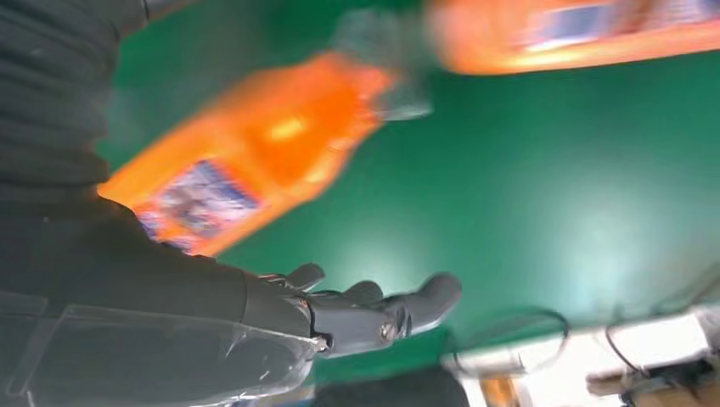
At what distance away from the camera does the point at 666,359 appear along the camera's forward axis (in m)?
0.597

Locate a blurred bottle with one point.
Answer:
[247,156]

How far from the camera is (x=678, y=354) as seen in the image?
0.585 m

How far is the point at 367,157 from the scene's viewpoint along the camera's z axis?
0.286 meters

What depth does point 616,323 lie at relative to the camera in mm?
520

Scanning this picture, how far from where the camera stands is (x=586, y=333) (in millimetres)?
535

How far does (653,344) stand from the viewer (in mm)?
565
